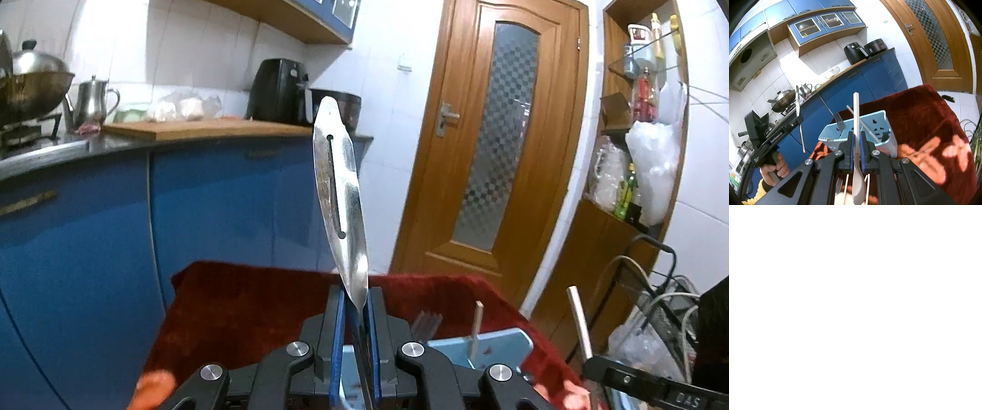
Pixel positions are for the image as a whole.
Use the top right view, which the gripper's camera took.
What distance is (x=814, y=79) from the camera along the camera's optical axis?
113.5 cm

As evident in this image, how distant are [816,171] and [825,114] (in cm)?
73.7

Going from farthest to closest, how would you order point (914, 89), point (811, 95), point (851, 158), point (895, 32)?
1. point (895, 32)
2. point (811, 95)
3. point (914, 89)
4. point (851, 158)

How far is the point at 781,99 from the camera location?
64.8 centimetres

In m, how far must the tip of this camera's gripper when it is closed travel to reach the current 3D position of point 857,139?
0.015

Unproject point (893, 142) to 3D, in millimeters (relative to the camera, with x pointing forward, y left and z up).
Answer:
(207, -89, -77)

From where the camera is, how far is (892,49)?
45.18 inches

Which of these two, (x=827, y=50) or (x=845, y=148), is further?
(x=827, y=50)

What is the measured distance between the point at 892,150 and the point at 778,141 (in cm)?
25.0

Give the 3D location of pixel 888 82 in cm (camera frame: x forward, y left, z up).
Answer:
(115.7, -42.2, 34.6)

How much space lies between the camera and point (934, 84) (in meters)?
1.024

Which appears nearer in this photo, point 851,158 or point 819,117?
point 851,158

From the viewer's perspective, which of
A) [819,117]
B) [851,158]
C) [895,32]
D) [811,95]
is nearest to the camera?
[851,158]

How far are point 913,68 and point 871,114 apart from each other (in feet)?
4.565

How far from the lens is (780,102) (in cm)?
64.3

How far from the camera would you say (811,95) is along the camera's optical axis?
70.4 cm

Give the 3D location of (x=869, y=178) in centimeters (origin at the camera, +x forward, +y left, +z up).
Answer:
(18.4, -3.1, -16.1)

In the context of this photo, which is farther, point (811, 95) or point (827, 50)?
point (827, 50)

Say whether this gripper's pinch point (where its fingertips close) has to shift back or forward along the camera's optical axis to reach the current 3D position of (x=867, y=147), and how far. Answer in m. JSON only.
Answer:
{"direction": "back", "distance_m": 0.040}

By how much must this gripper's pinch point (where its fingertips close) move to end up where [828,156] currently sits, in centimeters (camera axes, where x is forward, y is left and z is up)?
(-5.7, 2.4, -0.3)

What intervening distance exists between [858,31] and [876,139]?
1733 mm

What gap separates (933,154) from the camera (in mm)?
144

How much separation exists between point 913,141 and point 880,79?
37.70 inches

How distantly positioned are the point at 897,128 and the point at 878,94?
32.97 inches

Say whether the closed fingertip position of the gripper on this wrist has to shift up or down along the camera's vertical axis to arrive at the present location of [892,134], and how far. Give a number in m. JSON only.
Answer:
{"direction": "down", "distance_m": 0.022}

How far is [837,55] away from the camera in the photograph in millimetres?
1255

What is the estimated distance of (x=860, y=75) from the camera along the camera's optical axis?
910 millimetres
